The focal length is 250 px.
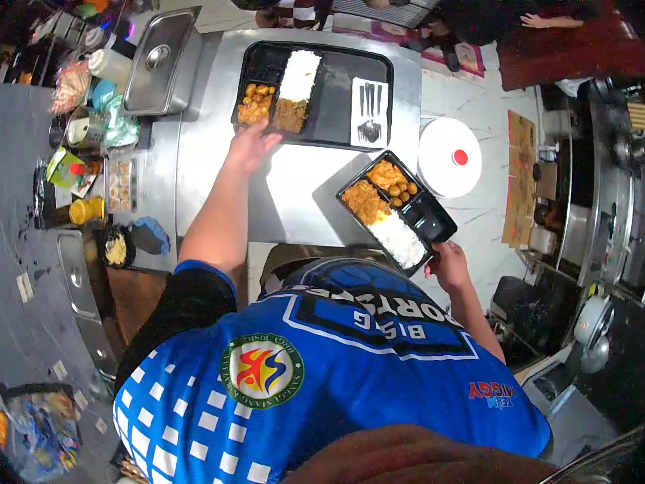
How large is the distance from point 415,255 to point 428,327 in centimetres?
32.0

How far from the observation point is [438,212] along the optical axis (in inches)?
22.12

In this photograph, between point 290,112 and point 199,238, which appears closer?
point 199,238

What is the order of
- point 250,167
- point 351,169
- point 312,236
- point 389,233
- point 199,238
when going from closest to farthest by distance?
1. point 199,238
2. point 250,167
3. point 389,233
4. point 351,169
5. point 312,236

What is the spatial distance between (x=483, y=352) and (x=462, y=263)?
1.008 feet

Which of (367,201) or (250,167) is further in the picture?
(367,201)

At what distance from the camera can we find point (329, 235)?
74.2 centimetres

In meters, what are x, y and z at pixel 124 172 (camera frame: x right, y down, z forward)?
(-0.599, -0.211, 0.547)

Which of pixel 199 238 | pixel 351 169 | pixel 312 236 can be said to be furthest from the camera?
pixel 312 236

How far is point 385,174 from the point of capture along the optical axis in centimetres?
58.2

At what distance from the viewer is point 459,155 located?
2.106ft

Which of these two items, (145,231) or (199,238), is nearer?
(199,238)

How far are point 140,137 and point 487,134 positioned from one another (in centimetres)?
194.7

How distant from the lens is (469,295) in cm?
46.4

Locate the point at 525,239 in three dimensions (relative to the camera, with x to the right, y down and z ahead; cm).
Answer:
(172.6, -1.6, 158.2)

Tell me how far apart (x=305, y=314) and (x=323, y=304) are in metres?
0.033

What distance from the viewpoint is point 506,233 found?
5.067 ft

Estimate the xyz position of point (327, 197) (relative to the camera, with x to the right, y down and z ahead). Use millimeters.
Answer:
(13, -122, 669)

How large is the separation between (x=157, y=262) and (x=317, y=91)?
27.22 inches

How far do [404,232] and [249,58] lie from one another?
1.999ft

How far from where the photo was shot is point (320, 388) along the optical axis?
0.576ft

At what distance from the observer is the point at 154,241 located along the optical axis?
63.2cm

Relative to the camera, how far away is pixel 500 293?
1713 millimetres
